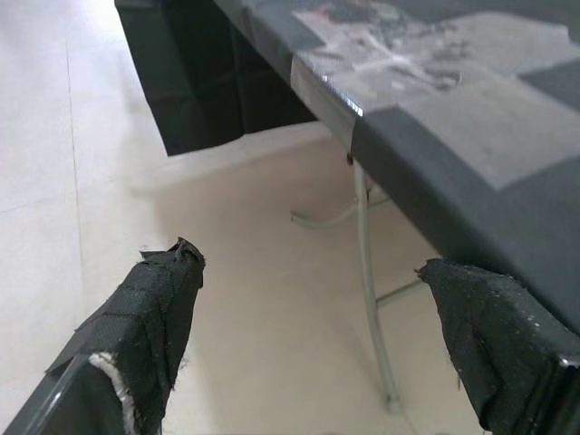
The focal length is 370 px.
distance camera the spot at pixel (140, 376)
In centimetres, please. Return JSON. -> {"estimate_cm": 6.5}
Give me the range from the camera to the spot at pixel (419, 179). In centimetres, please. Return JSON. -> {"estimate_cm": 12.8}
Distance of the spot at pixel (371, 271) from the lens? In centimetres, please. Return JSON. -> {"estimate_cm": 69.6}
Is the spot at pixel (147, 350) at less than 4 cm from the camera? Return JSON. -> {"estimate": false}
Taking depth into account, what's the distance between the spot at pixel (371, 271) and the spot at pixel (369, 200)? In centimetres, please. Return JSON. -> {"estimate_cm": 13.4}
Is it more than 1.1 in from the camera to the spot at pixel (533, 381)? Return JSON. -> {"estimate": true}
